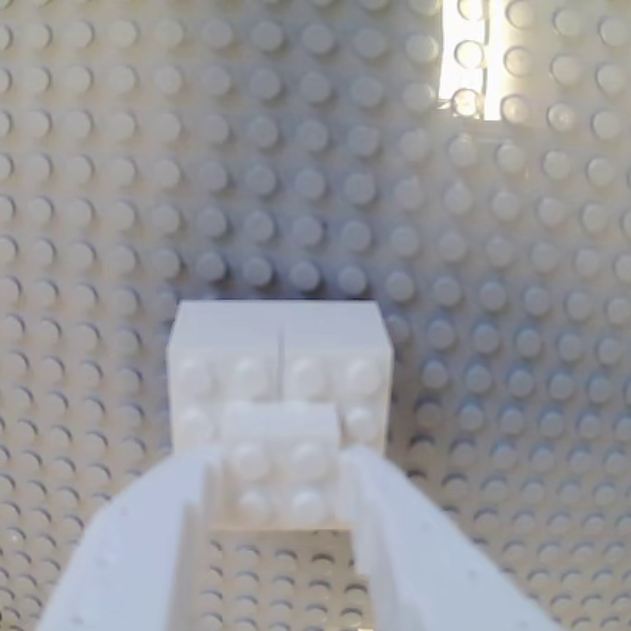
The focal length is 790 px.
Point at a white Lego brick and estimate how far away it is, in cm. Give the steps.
Position in the image: (280, 476)
Edges: (277, 402), (277, 528)
Span in the image = 528 - 402 = 126 px
True span ~ 1.9 cm
Distance from the camera = focal length * true span / span in the image = 790 * 1.9 / 126 = 11.9 cm
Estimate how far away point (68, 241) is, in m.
0.14
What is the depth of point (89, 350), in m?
0.15
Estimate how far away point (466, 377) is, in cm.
13.7
